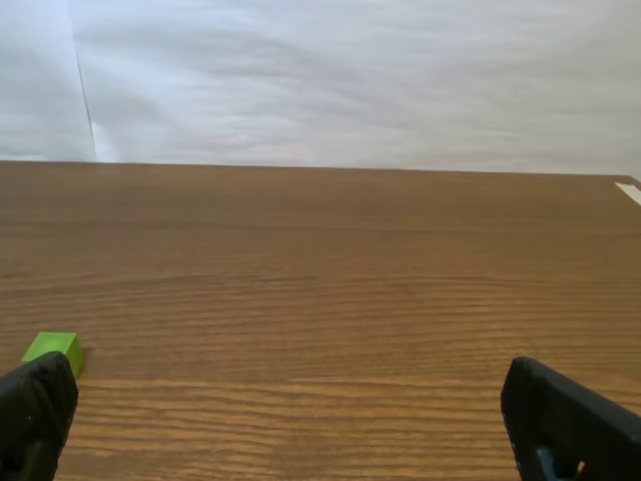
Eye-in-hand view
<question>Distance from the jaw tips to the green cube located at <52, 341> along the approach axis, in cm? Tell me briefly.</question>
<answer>That'd be 15.9 cm.</answer>
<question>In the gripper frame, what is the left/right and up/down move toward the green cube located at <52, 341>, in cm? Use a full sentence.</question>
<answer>It's 16.6 cm left and 12.9 cm down in the gripper's frame.</answer>
